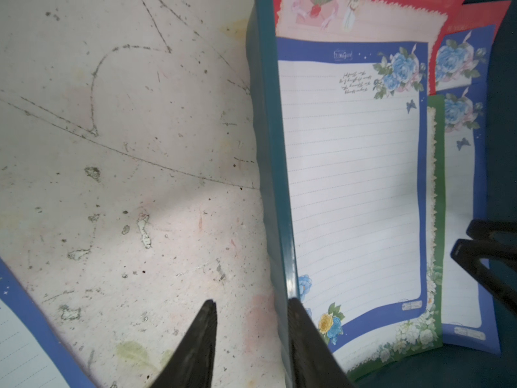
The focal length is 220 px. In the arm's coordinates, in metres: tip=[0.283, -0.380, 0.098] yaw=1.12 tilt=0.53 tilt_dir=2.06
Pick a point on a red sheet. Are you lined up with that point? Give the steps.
Red sheet: pixel (359, 20)
Where the gripper would land: (219, 252)
Error right in the image ≈ 0.105 m
Error up in the image ≈ 0.168 m
Image right, in the arm's axes = (cos(yaw), sin(yaw)) = (cos(1.12), sin(1.12)) = (0.436, 0.900)
Image up, in the arm's axes = (-sin(yaw), cos(yaw)) = (-0.900, 0.436)
Move = error right · image right + error up · image up = 0.105 · (0.436, 0.900) + 0.168 · (-0.900, 0.436) = (-0.105, 0.168) m
New position = tip + move = (0.283, -0.380) + (-0.105, 0.168) = (0.178, -0.212) m
Length of the move = √((-0.105)² + 0.168²) = 0.198 m
Lined up (within 0.02 m)? 0.198 ≥ 0.02, so no
